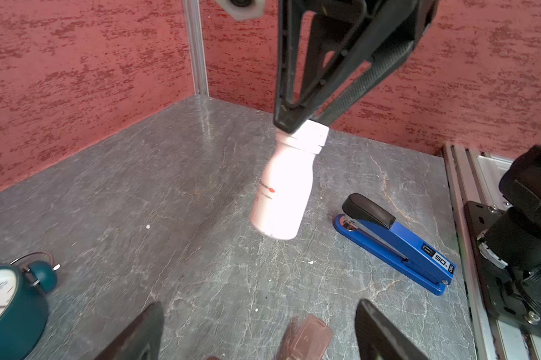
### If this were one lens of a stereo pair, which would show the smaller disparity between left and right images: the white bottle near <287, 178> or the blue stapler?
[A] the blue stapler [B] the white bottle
[A]

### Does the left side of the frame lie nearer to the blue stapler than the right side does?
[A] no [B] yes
[A]

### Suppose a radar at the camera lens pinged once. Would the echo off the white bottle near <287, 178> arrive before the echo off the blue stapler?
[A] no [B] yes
[B]

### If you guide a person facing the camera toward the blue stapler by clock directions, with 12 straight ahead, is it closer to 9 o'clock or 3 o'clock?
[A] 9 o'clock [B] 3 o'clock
[A]

